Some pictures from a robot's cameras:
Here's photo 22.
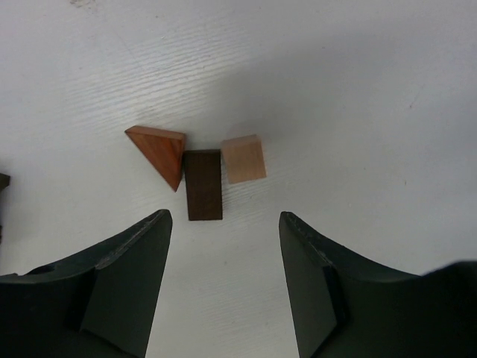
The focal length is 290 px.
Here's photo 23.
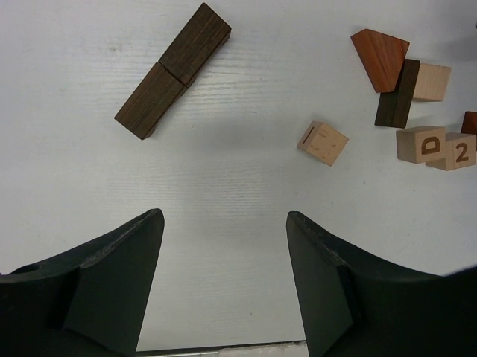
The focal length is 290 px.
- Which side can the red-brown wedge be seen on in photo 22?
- Left.
